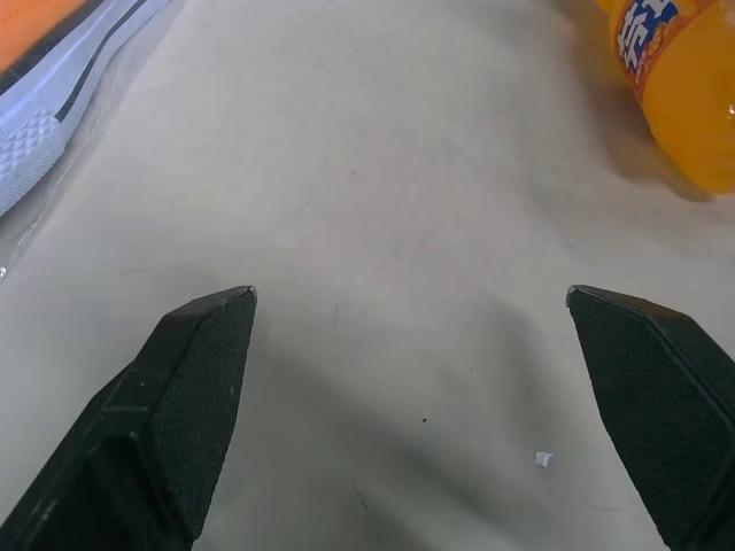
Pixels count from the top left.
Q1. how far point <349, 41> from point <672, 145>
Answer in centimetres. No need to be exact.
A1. about 12 cm

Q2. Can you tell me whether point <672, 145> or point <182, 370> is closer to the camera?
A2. point <182, 370>

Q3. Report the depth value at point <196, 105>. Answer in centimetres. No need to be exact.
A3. about 16 cm

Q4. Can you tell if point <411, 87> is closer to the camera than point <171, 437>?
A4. no

